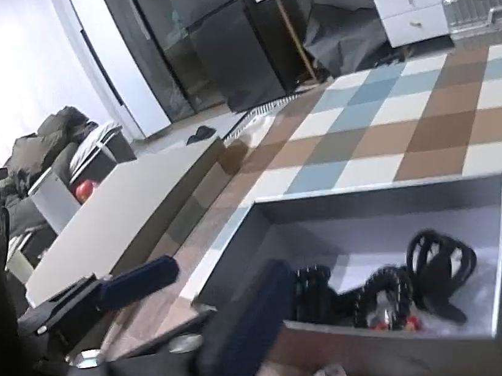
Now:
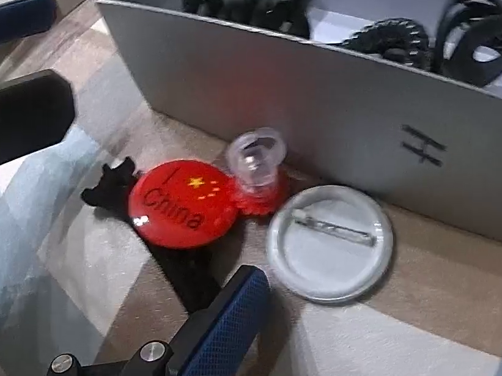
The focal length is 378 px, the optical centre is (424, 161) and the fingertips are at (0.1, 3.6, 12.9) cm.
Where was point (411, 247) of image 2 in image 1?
out of view
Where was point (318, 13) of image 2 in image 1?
[343, 259]
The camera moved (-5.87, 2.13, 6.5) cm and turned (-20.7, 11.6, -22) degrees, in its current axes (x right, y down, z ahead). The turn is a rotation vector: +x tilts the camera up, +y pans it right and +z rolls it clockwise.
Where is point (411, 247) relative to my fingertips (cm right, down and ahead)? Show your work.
In image 1: out of view, so can't triangulate
Depth ≈ 12.8 cm
Right of the camera = (x − centre x) × depth / focal length = (411 − 424) × 12.8 / 378 = -0.4 cm
Down from the camera = (y − centre y) × depth / focal length = (247 − 161) × 12.8 / 378 = 2.9 cm
From the fingertips = (right, down, depth) − fingertips = (-0.4, 2.9, 12.8) − (0.1, 3.6, 12.9) = (-0.5, -0.7, -0.1) cm
Is that point where the fingertips would close? yes
